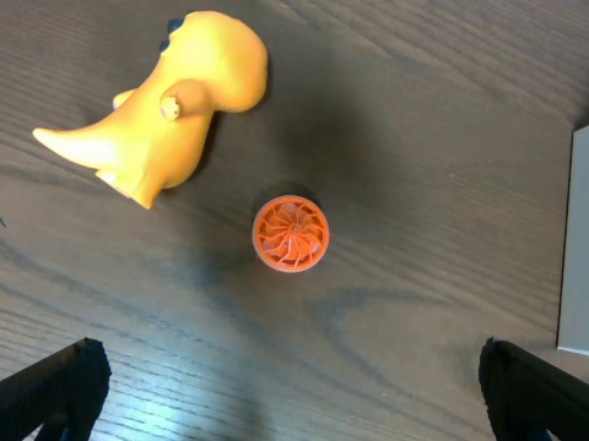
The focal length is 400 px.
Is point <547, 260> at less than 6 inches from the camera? No.
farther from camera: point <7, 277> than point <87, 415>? Yes.
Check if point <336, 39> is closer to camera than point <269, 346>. No.
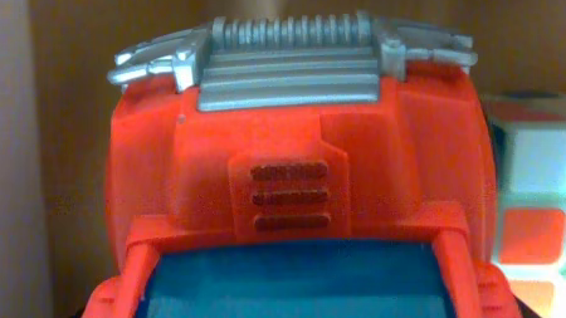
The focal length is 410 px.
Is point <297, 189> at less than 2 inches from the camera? No.
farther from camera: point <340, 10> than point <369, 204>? Yes.
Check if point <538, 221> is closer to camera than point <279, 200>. No.
